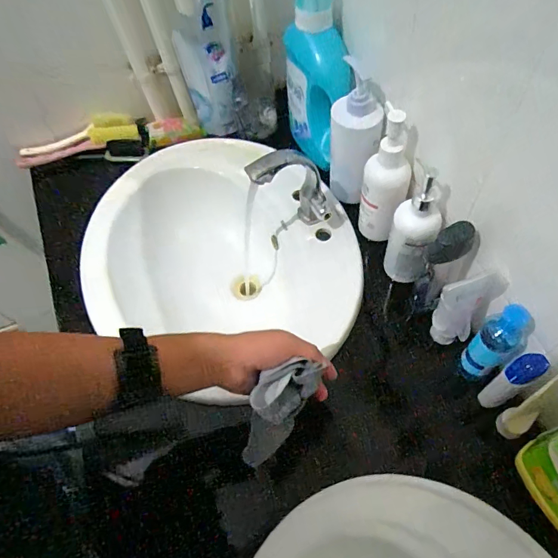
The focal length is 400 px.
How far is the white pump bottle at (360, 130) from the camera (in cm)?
67.1
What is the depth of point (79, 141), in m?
0.797
